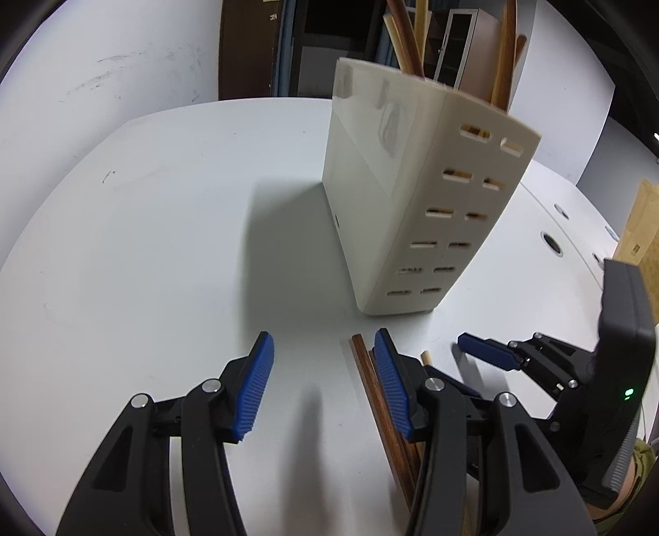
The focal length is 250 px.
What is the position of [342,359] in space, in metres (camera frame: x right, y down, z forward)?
(0.012, 0.059, 0.174)

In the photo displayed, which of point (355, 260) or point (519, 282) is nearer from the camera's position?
point (355, 260)

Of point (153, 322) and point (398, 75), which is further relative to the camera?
point (153, 322)

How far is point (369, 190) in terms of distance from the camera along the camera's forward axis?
153 millimetres

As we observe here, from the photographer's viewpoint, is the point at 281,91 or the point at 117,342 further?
the point at 281,91

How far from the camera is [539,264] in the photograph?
11.33 inches

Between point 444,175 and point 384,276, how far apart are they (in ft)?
0.245

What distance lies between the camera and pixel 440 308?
0.213 m

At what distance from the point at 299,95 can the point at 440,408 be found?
11.674ft

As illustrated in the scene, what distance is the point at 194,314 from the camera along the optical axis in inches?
7.07

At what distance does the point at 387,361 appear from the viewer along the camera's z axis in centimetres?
9.7

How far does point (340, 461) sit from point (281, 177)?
31.4cm

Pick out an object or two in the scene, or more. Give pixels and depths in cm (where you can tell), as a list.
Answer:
- cream slotted utensil holder [412,198]: 11.0 cm
- cardboard box [643,231]

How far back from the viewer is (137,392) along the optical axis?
0.131 m

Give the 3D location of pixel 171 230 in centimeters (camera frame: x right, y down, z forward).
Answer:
(-16.5, -4.9, 23.2)

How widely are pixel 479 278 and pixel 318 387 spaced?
0.209m

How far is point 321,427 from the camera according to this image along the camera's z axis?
0.142 m

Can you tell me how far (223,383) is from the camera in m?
0.081
